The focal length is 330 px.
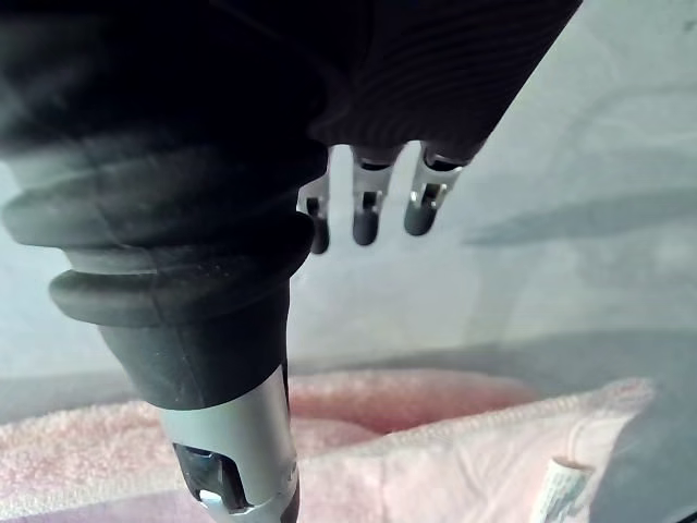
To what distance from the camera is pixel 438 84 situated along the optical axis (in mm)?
68

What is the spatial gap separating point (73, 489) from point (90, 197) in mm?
220

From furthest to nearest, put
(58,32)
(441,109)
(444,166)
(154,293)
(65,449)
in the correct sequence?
1. (65,449)
2. (444,166)
3. (441,109)
4. (154,293)
5. (58,32)

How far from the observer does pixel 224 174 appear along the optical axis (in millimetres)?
48

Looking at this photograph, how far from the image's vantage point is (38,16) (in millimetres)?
33

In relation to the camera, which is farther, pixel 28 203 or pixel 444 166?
pixel 444 166

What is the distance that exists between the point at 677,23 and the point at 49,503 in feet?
1.770

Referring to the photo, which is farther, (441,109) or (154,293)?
(441,109)

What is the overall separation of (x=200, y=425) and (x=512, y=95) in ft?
0.339

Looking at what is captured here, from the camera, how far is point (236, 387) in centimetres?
6.9

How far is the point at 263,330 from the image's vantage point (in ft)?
0.222

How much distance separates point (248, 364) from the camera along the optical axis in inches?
2.70

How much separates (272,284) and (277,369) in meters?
0.025

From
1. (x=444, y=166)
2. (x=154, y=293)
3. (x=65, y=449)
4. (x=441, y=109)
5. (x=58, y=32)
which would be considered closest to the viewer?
(x=58, y=32)

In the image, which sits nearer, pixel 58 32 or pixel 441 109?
pixel 58 32

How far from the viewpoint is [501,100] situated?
7.9cm

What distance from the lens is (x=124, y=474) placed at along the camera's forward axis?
0.184 meters

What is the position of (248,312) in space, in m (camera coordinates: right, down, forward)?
(-0.017, 0.007, 0.063)

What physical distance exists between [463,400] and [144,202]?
9.24 inches

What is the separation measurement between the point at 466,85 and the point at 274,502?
4.51 inches

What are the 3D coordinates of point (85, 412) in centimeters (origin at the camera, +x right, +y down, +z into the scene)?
(-14.5, 7.9, 18.9)

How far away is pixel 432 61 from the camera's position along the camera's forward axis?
0.060 m

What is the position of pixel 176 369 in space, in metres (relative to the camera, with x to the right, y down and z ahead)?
(-0.031, 0.018, 0.063)
